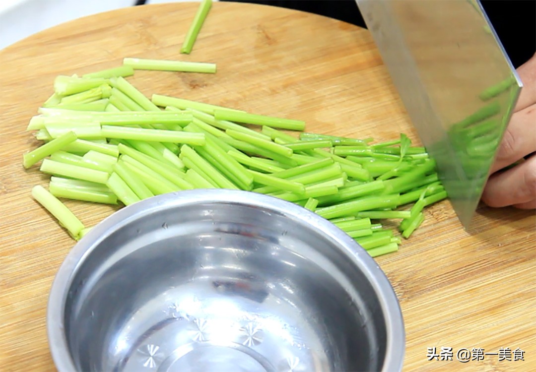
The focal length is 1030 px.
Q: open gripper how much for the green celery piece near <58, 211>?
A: 0.7cm.
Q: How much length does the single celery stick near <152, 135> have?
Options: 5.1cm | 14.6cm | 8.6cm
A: 5.1cm
